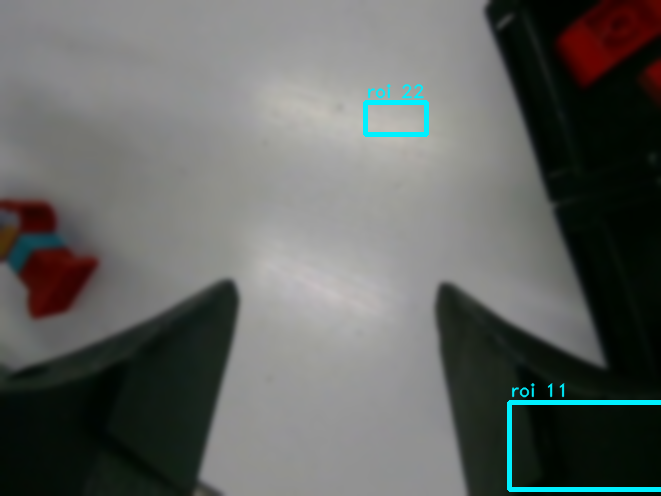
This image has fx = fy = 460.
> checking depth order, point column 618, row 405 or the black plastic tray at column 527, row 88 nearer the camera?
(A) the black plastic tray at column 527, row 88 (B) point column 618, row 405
(B) point column 618, row 405
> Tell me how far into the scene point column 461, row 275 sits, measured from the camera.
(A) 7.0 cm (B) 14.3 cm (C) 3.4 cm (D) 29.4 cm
(D) 29.4 cm
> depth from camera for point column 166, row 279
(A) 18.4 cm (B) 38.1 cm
(B) 38.1 cm
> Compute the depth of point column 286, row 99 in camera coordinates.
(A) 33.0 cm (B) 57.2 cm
(A) 33.0 cm
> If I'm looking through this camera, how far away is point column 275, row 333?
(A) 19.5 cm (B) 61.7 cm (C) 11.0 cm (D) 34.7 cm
(D) 34.7 cm
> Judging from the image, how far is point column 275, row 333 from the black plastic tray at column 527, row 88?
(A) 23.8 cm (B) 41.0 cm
(A) 23.8 cm
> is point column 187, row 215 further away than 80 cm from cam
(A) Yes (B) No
(B) No
